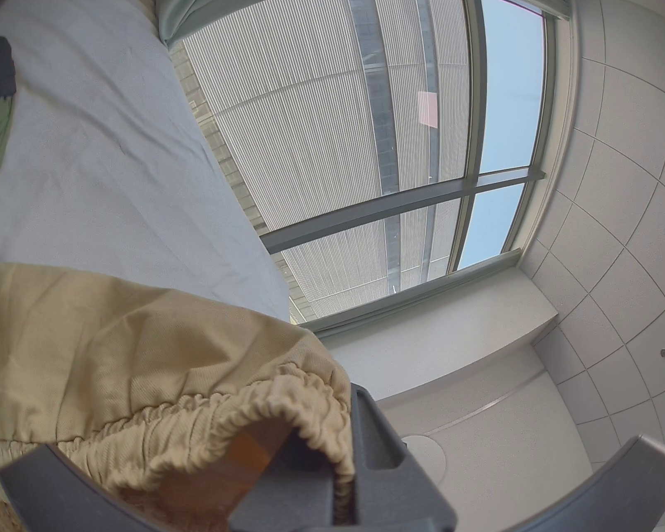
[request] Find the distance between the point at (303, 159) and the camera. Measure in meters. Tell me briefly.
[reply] 1.19 m.
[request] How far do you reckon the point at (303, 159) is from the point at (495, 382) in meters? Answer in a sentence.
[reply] They're about 2.90 m apart.
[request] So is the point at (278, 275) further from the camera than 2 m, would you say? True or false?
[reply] False.
